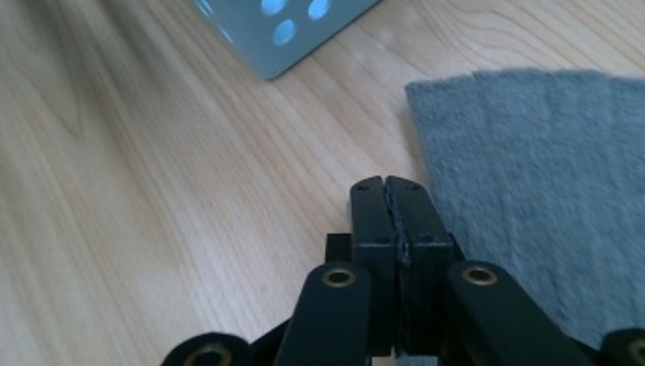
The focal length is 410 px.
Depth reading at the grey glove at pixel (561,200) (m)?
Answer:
Roughly 0.129 m.
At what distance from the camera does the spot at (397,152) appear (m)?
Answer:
Roughly 0.143 m.
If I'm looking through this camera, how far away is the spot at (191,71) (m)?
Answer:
Roughly 0.163 m.
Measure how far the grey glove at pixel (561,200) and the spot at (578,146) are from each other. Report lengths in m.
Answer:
Roughly 0.021 m.
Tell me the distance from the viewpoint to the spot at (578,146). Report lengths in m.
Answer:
Roughly 0.134 m.
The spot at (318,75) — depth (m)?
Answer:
Roughly 0.156 m.
